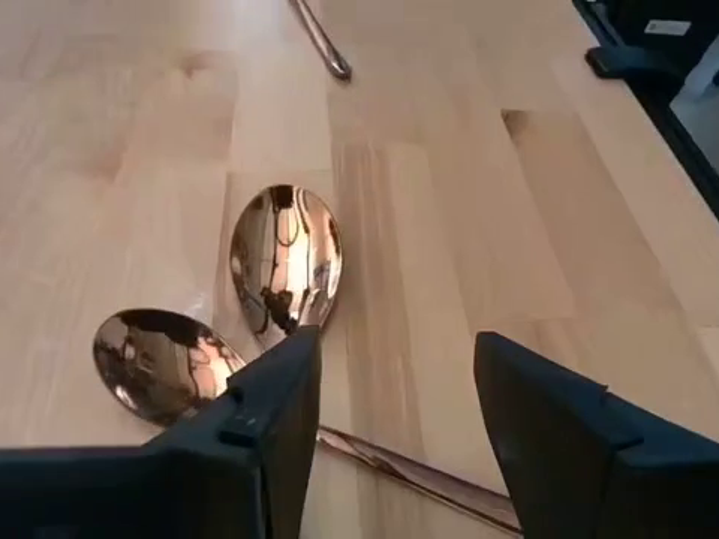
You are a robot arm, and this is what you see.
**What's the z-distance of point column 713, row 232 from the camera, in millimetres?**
225

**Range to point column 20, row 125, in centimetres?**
21.9

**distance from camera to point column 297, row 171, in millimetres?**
219

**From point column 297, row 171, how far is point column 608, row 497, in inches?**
7.3

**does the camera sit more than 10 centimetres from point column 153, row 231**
Yes.

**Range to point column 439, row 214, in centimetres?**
21.3

